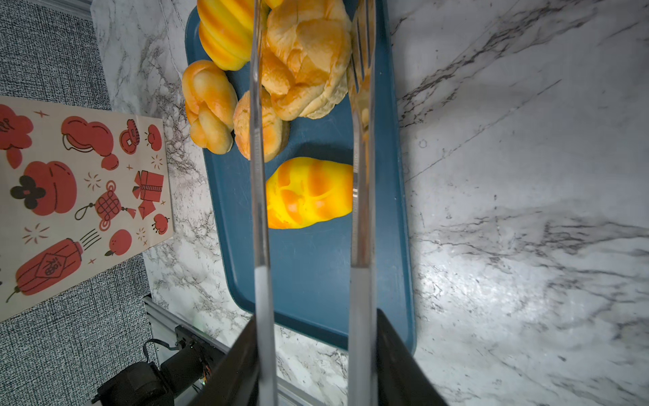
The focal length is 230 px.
1. Tell me if point x=103, y=339 is nearer to the camera than 1 meter.
yes
2. For this image, determine the depth of point x=577, y=324. Report lengths in metres. A rough figure will do.
0.14
3. the depth at point x=221, y=134? Report lengths in metres. A rough figure will do.
0.27
4. Compare the depth of point x=99, y=345 and point x=486, y=272; which is closer to the camera?
point x=486, y=272
5. How far does the camera sit from point x=126, y=342? Report lengths in metres. A rough figure will do.
0.62
6. Work out how far point x=305, y=234 is from the camera's viewpoint. Report lengths in metres. A rough figure will do.
0.25
